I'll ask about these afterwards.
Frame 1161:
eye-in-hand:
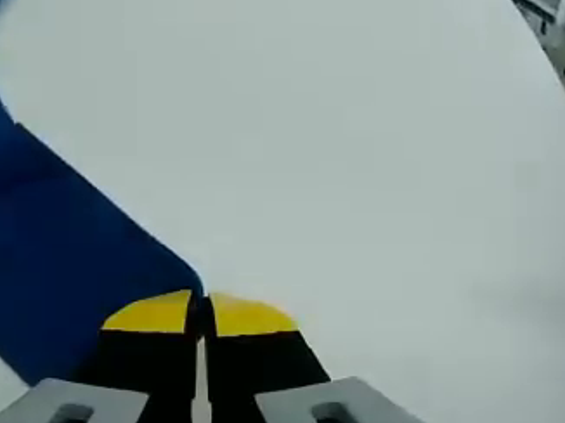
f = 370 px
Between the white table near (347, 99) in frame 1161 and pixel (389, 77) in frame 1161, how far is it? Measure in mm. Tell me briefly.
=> I get 52 mm.
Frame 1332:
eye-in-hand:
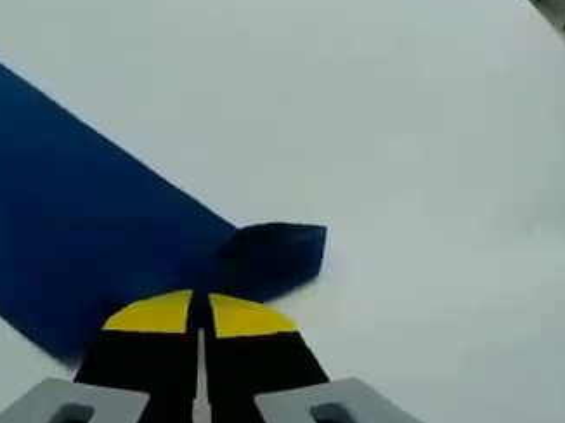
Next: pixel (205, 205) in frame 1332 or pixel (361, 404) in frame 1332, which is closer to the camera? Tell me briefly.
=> pixel (361, 404) in frame 1332
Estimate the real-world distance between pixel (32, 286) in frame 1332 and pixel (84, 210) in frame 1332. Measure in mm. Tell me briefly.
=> About 45 mm.
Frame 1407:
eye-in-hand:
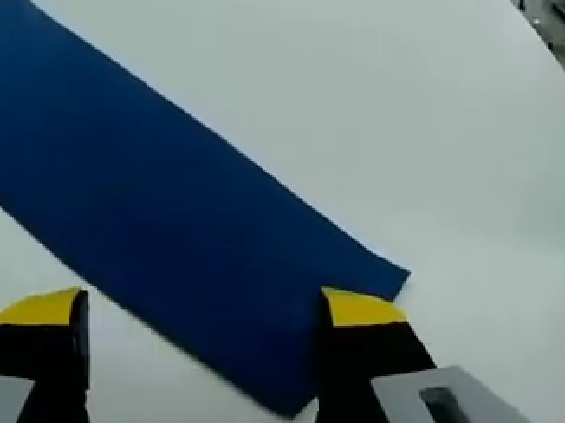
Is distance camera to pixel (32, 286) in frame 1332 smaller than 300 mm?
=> Yes.
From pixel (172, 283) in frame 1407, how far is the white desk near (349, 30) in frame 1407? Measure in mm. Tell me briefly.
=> I'd say 244 mm.
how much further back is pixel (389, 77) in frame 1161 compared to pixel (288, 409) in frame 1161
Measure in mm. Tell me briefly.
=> Around 199 mm, I think.
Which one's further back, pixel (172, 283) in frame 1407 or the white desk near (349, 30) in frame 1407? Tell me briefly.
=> I think the white desk near (349, 30) in frame 1407.
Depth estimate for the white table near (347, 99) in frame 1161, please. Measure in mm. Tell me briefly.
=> About 242 mm.
